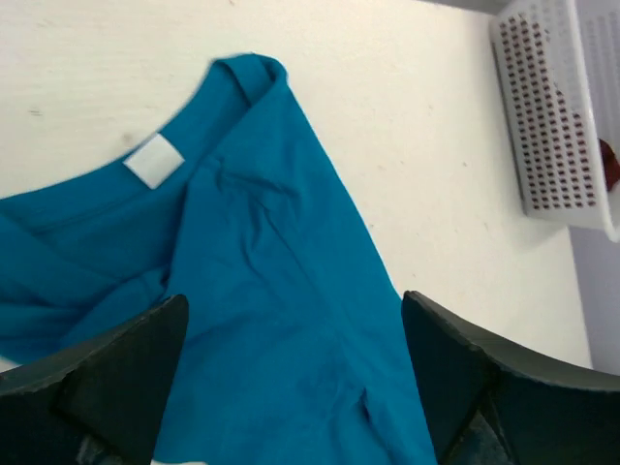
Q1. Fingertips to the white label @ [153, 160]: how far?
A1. Approx. 13.6 cm.

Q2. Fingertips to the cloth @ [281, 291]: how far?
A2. Approx. 12.2 cm.

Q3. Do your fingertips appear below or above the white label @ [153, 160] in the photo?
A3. Below.

